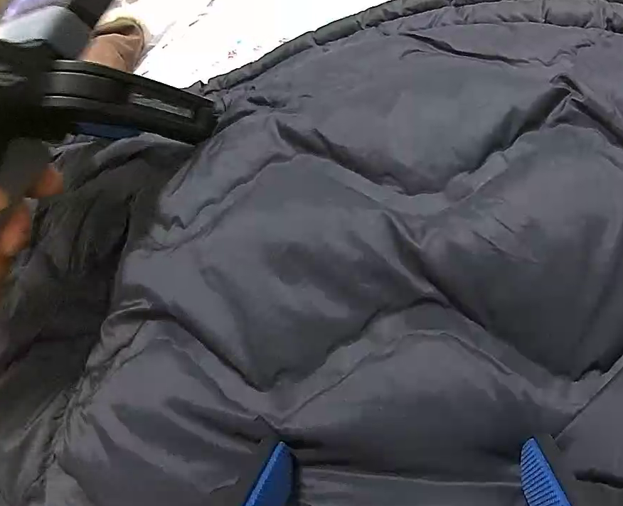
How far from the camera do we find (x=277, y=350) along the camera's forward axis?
13.2 cm

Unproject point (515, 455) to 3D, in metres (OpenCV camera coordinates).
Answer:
(0.054, 0.054, 0.099)

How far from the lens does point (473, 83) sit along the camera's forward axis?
0.14 meters

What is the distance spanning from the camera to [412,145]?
14.2 cm

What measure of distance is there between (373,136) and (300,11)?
0.43 metres

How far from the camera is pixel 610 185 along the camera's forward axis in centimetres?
10.5

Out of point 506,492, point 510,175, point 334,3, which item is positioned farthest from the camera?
point 334,3

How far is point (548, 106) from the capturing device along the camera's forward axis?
128mm

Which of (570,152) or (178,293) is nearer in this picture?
(570,152)

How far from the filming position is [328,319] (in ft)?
0.42

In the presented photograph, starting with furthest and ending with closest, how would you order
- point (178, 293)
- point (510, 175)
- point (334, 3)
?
point (334, 3), point (178, 293), point (510, 175)

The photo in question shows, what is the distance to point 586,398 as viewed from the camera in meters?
0.10

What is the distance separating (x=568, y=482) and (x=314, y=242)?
97mm

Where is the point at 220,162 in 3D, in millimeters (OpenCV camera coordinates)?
(-40, -40, 187)

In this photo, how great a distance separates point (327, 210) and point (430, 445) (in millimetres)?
79

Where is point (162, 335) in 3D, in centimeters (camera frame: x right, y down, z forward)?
(-5.6, 2.8, 15.3)

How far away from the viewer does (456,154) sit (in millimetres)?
135

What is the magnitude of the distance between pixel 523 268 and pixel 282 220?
7.8cm

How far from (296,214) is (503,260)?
69 millimetres

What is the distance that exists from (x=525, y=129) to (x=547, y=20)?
3.05 inches

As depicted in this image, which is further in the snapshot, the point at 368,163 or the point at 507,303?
the point at 368,163

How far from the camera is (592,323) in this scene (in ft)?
0.34

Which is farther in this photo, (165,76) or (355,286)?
(165,76)
